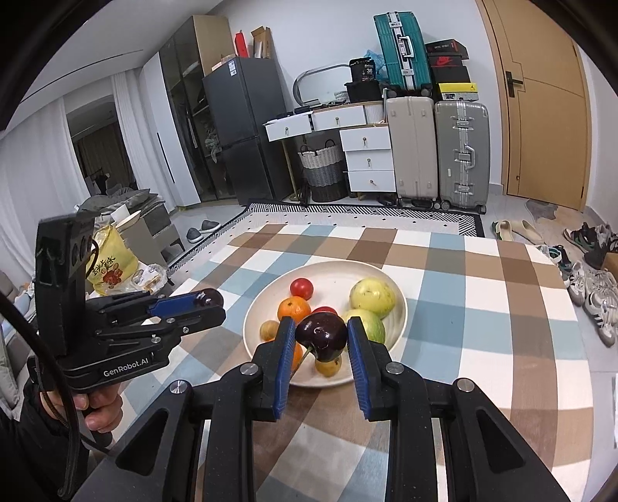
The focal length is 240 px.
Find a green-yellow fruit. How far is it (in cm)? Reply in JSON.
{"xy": [372, 295], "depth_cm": 24.7}
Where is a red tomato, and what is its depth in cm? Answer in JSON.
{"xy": [301, 288], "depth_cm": 31.5}
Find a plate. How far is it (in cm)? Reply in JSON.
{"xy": [333, 277], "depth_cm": 35.0}
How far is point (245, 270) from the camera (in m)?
0.432
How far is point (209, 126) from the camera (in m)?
2.063
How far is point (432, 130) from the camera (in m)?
1.190
